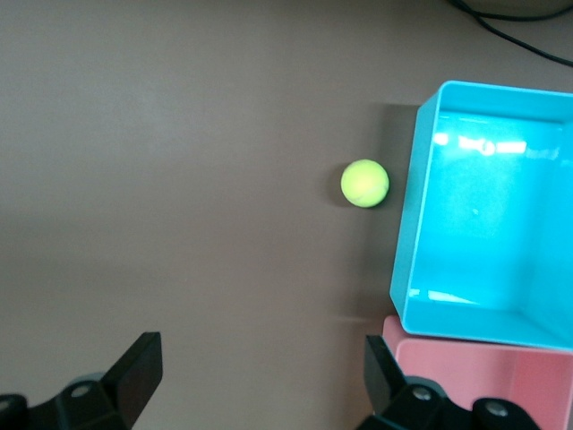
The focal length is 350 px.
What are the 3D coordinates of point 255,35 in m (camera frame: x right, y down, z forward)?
(-0.048, -0.265, 0.503)

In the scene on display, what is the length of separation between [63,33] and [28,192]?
0.246m

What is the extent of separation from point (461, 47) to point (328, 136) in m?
0.232

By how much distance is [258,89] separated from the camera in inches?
20.18

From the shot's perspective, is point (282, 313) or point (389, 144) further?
point (282, 313)

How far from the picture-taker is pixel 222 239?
54.1 centimetres

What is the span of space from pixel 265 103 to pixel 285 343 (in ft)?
1.238

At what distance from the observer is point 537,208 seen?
52.7 cm

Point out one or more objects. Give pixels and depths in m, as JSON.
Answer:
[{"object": "pink bin", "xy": [484, 376], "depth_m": 0.561}, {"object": "yellow-green tennis ball", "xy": [365, 183], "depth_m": 0.465}, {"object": "blue bin", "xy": [484, 233], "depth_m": 0.533}]

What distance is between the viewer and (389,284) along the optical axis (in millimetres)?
546

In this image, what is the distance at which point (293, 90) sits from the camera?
0.512 m

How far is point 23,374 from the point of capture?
573mm

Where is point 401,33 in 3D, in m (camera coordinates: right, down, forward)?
(0.164, -0.266, 0.500)

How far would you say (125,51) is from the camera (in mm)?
509

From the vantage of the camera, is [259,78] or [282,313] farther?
[282,313]

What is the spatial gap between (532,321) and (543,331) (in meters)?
0.033

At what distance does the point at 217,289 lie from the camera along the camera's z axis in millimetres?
551

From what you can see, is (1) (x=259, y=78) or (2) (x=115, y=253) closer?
(1) (x=259, y=78)
